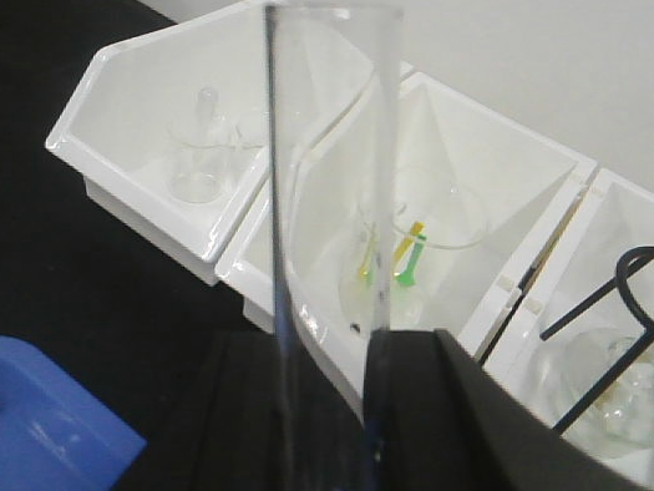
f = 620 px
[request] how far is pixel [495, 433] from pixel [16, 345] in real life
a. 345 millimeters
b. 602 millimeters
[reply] a
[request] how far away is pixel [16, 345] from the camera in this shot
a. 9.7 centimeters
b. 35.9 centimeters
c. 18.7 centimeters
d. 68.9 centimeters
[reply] b
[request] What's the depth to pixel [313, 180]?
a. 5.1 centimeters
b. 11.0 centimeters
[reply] b
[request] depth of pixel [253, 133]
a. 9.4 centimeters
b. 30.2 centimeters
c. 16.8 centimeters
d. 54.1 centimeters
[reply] d
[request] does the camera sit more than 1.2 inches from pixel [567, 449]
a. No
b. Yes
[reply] b
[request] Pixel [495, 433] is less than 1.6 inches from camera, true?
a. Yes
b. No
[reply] b
